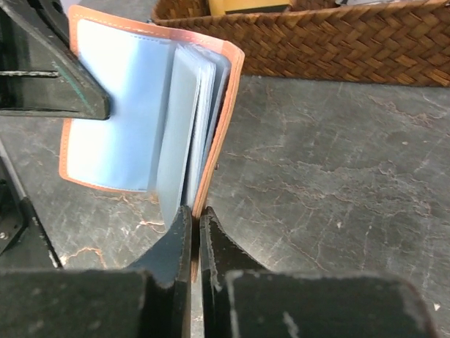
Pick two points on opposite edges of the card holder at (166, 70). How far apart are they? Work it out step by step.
Physical size ≈ 9.7 cm
Edges: (120, 191), (158, 26)
Size in the image = sqrt((158 - 120)^2 + (191 - 26)^2) = 169 px
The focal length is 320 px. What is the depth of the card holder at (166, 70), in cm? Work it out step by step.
Distance = focal length * physical size / size in the image = 320 * 9.7 / 169 = 18.4 cm
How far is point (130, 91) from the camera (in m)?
0.17
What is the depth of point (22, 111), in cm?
18.5
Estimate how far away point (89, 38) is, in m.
0.17
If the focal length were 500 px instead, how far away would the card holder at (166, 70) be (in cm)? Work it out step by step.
Distance = focal length * physical size / size in the image = 500 * 9.7 / 169 = 28.7 cm
